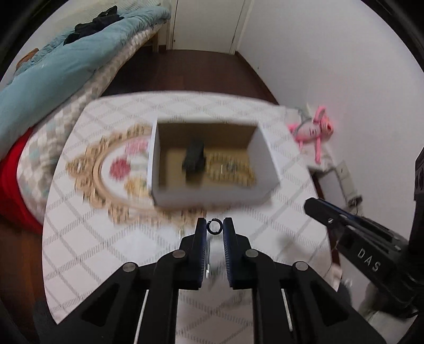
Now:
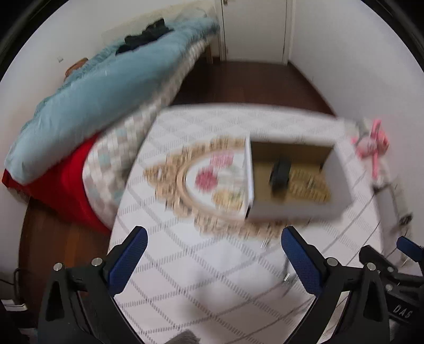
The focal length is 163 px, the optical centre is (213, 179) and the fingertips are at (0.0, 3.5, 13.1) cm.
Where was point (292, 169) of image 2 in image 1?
[208, 152]
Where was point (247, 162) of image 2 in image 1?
[152, 145]
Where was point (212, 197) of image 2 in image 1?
[124, 185]
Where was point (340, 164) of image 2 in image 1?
[266, 143]
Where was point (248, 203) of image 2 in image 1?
[149, 190]
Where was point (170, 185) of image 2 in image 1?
[87, 177]
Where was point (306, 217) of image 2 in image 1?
[225, 202]
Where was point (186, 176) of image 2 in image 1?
[101, 166]
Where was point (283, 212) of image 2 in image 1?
[197, 198]
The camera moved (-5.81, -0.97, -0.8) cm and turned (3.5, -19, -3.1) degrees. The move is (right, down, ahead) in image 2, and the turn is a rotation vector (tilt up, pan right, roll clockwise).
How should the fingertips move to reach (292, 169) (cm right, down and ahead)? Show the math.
Match in image 1: (208, 152)
Lens distortion: too large to triangulate
Estimated depth ≈ 29.0 cm
Right of the camera ≈ 15.3 cm
Down from the camera ≈ -2.0 cm
Offset = (right, down, depth) - fingertips = (15.3, -2.0, 29.0) - (0.0, 3.5, 13.1) = (15.3, -5.5, 15.9) cm
Would closing now pinch that exact spot? no
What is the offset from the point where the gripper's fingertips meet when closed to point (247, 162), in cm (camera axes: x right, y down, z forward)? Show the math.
Match in image 1: (152, 145)
Lens distortion: too large to triangulate
Estimated depth ≈ 22.5 cm
Right of the camera ≈ 4.8 cm
Down from the camera ≈ -2.5 cm
Offset = (right, down, depth) - fingertips = (4.8, -2.5, 22.5) - (0.0, 3.5, 13.1) = (4.8, -6.0, 9.4) cm
Would closing now pinch that exact spot? no
